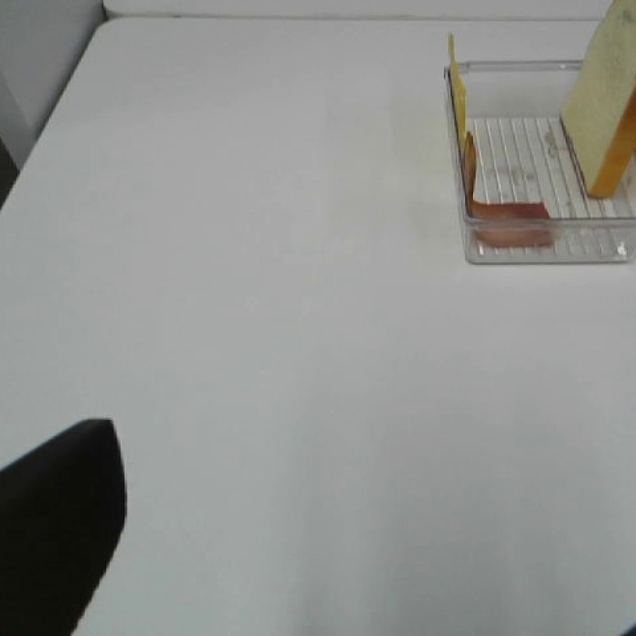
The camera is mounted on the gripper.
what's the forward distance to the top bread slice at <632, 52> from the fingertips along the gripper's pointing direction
14.6 inches

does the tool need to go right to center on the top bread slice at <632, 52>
Yep

